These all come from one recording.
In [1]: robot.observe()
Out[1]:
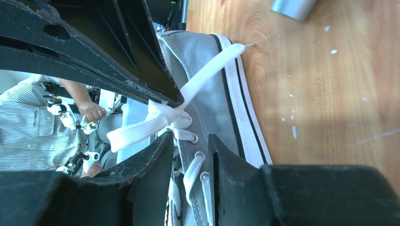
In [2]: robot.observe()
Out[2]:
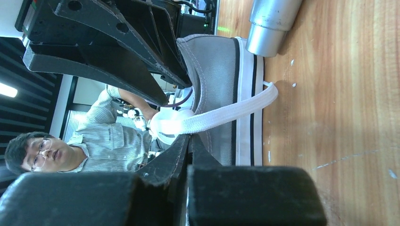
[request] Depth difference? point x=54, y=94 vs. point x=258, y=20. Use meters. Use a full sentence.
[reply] Along the viewing axis, point x=54, y=94 lies beyond point x=258, y=20 by 3.537m.
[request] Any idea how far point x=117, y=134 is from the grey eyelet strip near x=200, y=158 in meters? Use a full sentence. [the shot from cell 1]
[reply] The segment joining point x=117, y=134 and the grey eyelet strip near x=200, y=158 has a length of 0.066m.
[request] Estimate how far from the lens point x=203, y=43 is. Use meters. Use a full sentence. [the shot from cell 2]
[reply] The depth of point x=203, y=43 is 0.182m.
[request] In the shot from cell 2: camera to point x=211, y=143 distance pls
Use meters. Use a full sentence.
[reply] The z-distance from the camera to point x=211, y=143 is 0.158m.
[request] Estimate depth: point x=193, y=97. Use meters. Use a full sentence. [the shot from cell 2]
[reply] Point x=193, y=97 appears at a camera distance of 0.178m.
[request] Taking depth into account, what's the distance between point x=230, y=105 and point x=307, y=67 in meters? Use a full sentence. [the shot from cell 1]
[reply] In the real scene, point x=230, y=105 and point x=307, y=67 are separated by 0.061m, point to point.
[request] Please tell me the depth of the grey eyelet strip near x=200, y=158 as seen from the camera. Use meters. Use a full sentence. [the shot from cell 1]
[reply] Along the camera's viewing axis, the grey eyelet strip near x=200, y=158 is 0.154m out.
